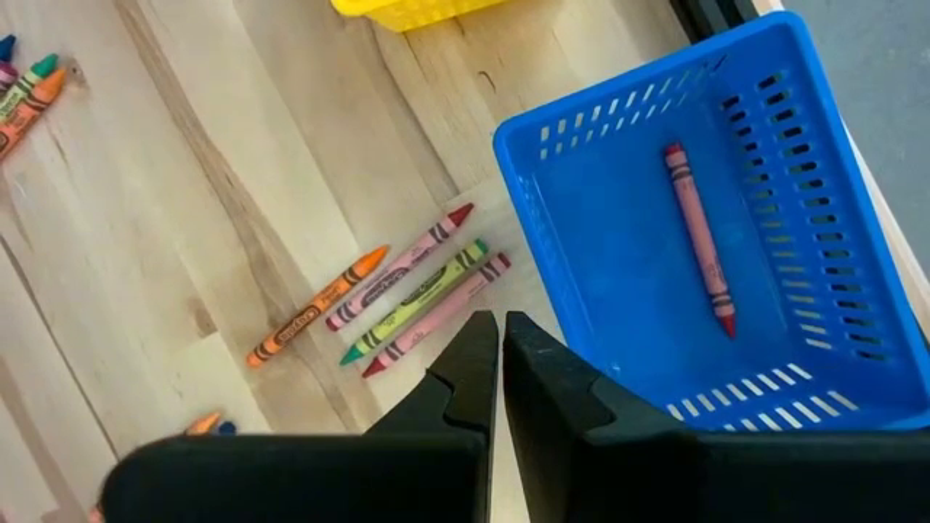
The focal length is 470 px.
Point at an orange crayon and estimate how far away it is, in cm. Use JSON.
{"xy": [337, 289], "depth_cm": 23.3}
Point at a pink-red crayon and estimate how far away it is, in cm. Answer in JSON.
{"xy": [676, 160], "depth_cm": 21.2}
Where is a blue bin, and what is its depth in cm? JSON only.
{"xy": [821, 365], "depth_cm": 20.1}
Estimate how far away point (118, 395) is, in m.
0.252
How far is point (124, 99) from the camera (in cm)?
24.3
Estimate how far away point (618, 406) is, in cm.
6.6
